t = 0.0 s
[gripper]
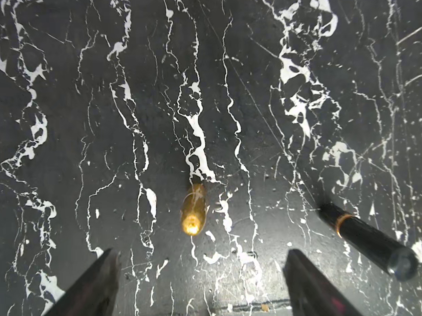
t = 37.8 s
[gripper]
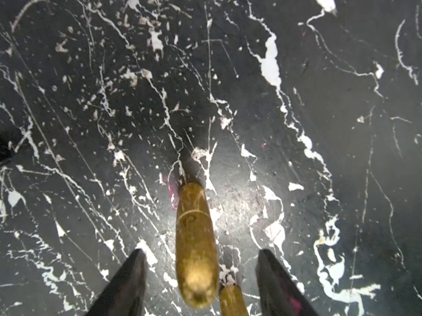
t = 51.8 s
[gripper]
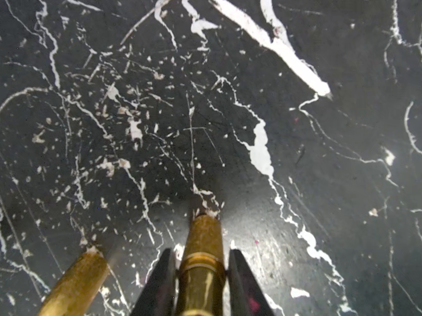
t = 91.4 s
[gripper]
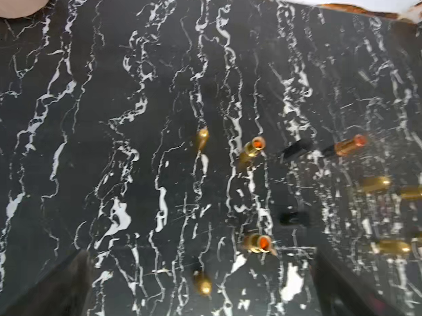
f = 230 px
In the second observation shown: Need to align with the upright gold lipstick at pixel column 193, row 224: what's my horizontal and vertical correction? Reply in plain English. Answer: Lining the jaws up with the upright gold lipstick at pixel column 193, row 224 requires a translation of 0.6 centimetres to the left and 0.5 centimetres up.
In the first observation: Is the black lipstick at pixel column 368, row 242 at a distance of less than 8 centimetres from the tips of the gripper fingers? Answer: No.
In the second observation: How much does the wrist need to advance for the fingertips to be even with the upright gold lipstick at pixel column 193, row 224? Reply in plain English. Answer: Along the tool axis, the upright gold lipstick at pixel column 193, row 224 sits beyond the tool tip by 1.5 centimetres.
